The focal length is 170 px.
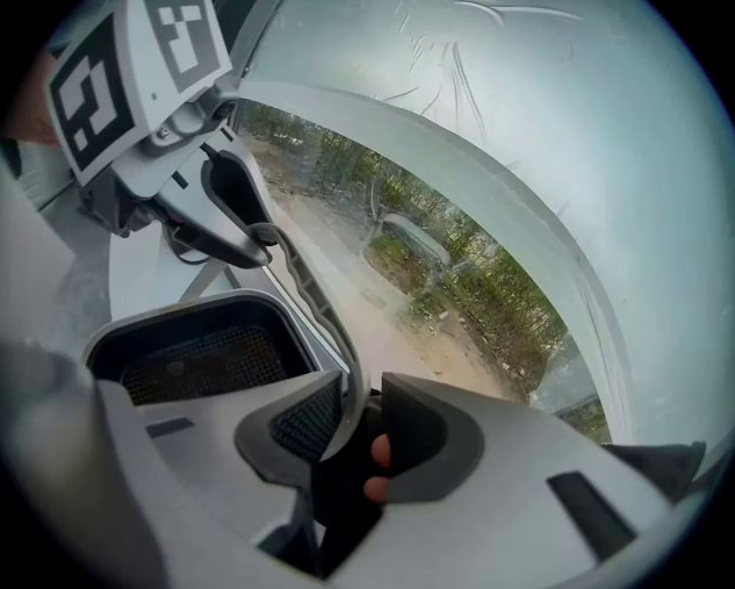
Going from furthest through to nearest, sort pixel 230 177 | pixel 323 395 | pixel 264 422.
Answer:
pixel 230 177
pixel 323 395
pixel 264 422

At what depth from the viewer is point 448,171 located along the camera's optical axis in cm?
12.0

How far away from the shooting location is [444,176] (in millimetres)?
124

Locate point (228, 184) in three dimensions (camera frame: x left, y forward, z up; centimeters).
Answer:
(11.6, 10.7, 9.1)

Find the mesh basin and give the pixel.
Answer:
(192, 352)

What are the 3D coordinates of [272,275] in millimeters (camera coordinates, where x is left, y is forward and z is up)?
(231, 392, 44)

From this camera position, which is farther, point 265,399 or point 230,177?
point 230,177

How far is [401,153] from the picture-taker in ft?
0.437

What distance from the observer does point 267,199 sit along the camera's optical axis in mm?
135

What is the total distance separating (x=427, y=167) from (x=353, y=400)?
186mm

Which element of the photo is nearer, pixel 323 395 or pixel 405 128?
pixel 323 395

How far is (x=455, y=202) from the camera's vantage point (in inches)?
5.06

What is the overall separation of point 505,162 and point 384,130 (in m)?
0.112

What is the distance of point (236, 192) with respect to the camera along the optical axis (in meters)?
0.118

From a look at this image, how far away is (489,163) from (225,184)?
0.701 feet

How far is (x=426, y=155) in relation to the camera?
12.3cm

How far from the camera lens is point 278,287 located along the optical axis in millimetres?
390

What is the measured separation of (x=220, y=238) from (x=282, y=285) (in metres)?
0.333
